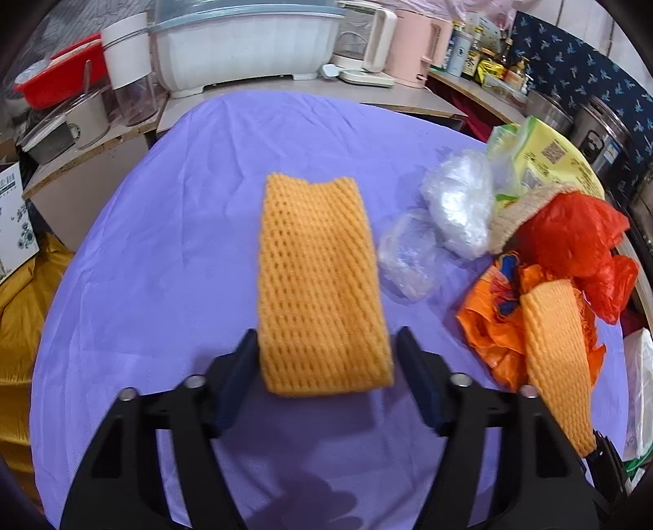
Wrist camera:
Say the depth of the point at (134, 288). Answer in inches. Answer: About 4.7 inches.
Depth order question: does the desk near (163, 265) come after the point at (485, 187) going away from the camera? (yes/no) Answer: no
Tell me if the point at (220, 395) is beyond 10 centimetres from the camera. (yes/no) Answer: no
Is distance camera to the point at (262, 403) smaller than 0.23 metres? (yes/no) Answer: yes
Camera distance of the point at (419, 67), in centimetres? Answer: That's 49.5 centimetres.
